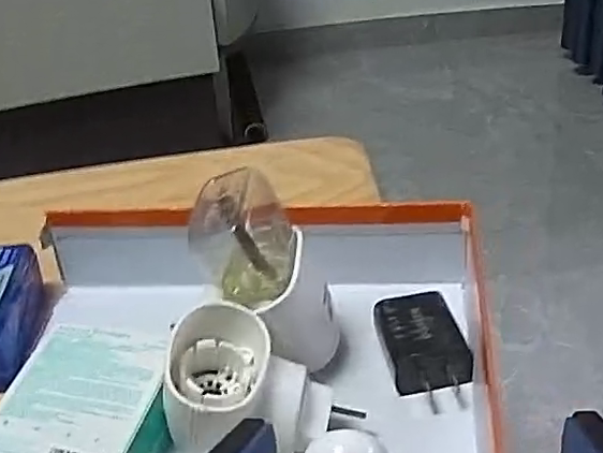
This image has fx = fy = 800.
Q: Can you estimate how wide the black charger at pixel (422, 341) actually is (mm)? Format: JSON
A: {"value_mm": 35}
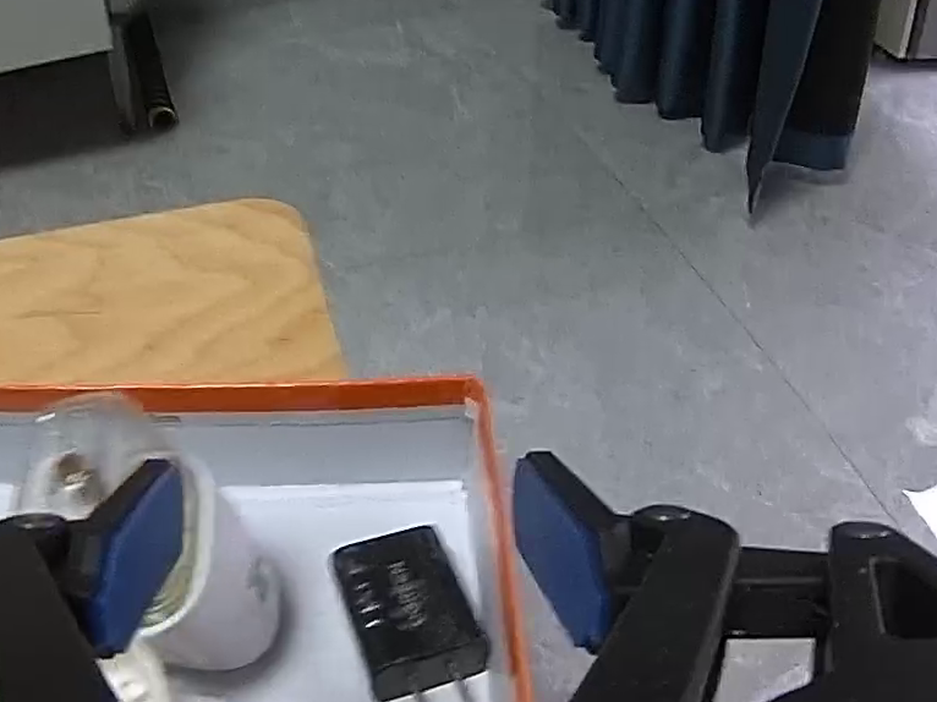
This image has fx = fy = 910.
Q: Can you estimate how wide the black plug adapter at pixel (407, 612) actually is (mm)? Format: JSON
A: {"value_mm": 33}
